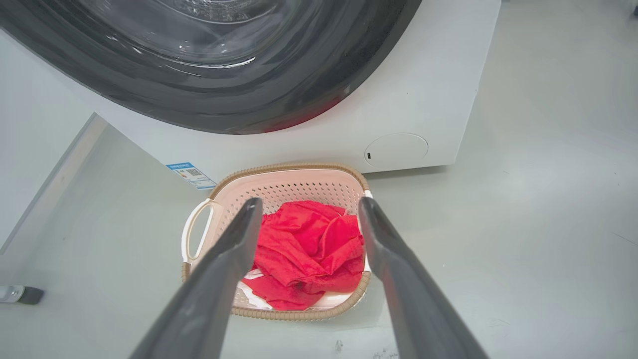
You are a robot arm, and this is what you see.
(1) How much more remote from the camera is the spot at (95, 222) than the spot at (282, 325)? Answer in a sentence.
Solution: The depth of the spot at (95, 222) exceeds that of the spot at (282, 325) by 0.251m.
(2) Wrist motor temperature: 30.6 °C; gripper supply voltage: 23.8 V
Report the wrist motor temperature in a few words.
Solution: 30.6 °C
(3) the depth at the basket seen at (284, 168)? Answer in a sentence.
Solution: Looking through the camera, the basket seen at (284, 168) is about 0.427m away.
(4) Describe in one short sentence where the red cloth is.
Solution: The red cloth is in the basket.
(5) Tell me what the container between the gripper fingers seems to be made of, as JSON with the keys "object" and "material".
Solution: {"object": "basket", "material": "plastic"}
(6) What is the depth value of the spot at (534, 281)? Answer in a sentence.
Solution: The spot at (534, 281) sits 0.356m from the camera.
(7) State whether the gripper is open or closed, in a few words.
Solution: The gripper is open.
